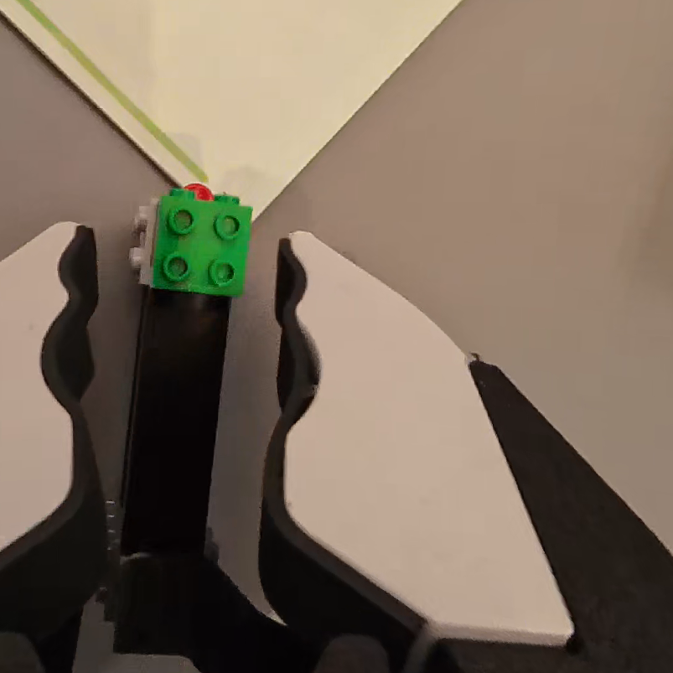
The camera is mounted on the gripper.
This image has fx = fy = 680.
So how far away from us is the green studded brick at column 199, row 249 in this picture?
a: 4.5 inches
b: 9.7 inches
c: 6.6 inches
a
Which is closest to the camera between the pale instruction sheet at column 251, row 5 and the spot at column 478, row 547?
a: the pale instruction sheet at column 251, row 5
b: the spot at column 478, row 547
b
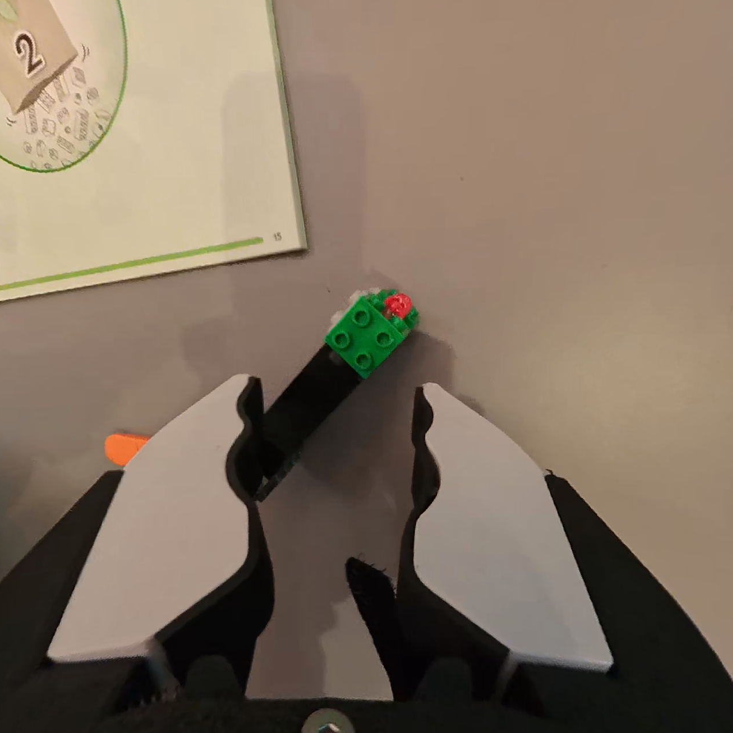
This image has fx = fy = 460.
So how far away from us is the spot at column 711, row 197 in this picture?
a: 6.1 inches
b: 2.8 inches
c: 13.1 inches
a
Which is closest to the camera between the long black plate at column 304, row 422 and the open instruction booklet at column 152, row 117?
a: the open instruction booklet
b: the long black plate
b
